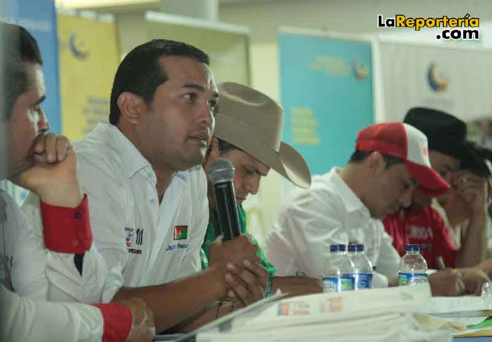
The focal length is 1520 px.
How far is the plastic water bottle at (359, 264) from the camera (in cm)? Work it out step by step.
Edges: (357, 243), (364, 289)
Actual size: about 13.7 cm
Size in the image = sqrt((364 - 357)^2 + (289 - 243)^2) = 47 px
Depth = focal length * actual size / size in the image = 1520 * 13.7 / 47 = 443.1 cm
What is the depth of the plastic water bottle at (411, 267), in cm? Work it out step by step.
Edges: (413, 244), (413, 284)
Actual size: about 13.9 cm
Size in the image = 284 - 244 = 40 px
Depth = focal length * actual size / size in the image = 1520 * 13.9 / 40 = 528.2 cm
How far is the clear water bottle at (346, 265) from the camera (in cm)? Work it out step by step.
Edges: (345, 245), (348, 290)
Actual size: about 13.1 cm
Size in the image = sqrt((348 - 345)^2 + (290 - 245)^2) = 45 px
Depth = focal length * actual size / size in the image = 1520 * 13.1 / 45 = 442.5 cm
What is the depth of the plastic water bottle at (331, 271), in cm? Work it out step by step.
Edges: (332, 244), (332, 292)
Actual size: about 15.1 cm
Size in the image = 292 - 244 = 48 px
Depth = focal length * actual size / size in the image = 1520 * 15.1 / 48 = 478.2 cm
